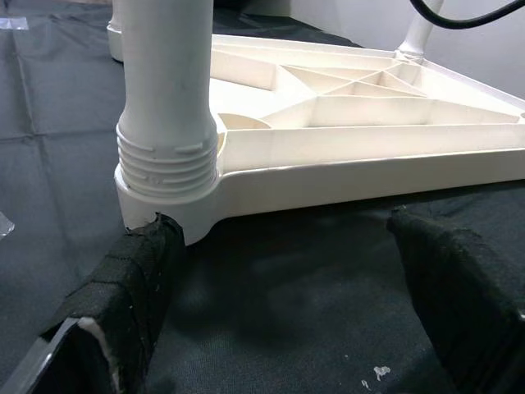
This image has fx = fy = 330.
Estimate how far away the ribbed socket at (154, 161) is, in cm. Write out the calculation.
Actual span ≈ 4.2 cm
Opposite edges: (120, 159), (214, 167)
Span in the image = √((214 − 120)² + (167 − 159)²) = 94 px
Depth = focal length × actual span ÷ span in the image = 330 × 4.2 ÷ 94 = 14.7 cm
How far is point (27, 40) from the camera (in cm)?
49.9
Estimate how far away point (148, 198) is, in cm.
15.2
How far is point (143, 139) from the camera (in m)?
0.136
